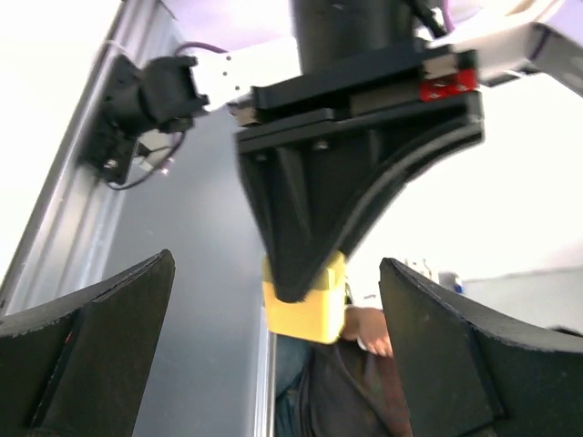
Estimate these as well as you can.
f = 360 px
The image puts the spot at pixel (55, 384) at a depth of 7.4cm.
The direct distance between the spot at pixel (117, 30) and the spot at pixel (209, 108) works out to 24.9cm.
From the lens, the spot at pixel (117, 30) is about 54.2cm away.
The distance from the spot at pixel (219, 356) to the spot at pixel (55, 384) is 60.2cm.
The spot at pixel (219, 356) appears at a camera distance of 63.4cm.
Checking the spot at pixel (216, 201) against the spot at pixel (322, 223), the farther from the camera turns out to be the spot at pixel (216, 201).
